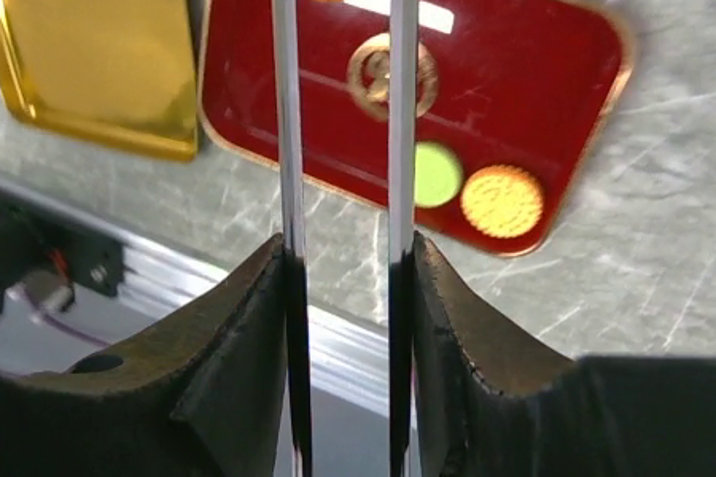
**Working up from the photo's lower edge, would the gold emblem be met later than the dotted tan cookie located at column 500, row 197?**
Yes.

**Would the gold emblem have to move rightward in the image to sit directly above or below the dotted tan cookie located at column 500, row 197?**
Yes.

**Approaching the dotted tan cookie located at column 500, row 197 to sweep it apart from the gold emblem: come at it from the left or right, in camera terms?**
Left.

